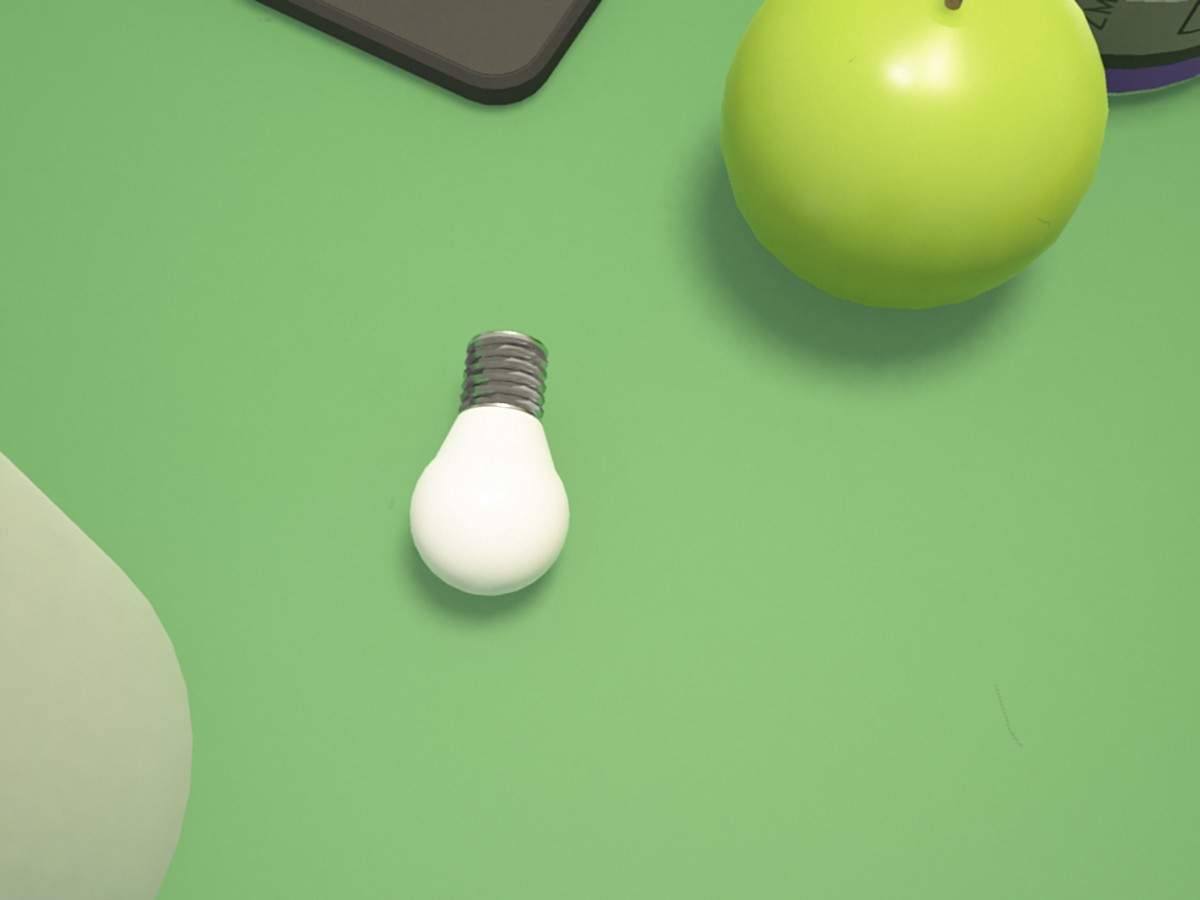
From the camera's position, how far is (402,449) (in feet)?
0.75

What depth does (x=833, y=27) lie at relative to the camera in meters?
0.20

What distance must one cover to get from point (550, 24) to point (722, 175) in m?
0.04

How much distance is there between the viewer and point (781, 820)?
20.6 centimetres

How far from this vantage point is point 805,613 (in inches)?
8.63

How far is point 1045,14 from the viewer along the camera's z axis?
199mm

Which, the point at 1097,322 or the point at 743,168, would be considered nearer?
the point at 743,168

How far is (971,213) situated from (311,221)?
118mm

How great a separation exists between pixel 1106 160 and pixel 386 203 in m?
0.14

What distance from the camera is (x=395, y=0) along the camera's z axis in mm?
256

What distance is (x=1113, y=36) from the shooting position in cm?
24.0

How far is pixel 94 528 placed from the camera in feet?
0.73

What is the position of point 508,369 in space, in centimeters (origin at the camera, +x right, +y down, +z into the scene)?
(-1.5, -1.3, 21.5)

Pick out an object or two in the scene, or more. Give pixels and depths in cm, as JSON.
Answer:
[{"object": "bulb", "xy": [493, 476], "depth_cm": 20.1}]

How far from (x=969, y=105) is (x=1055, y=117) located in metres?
0.01

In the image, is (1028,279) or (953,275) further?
(1028,279)

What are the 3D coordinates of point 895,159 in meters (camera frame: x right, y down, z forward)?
(0.043, -0.042, 0.196)

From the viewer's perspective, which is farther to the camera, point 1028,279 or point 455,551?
point 1028,279
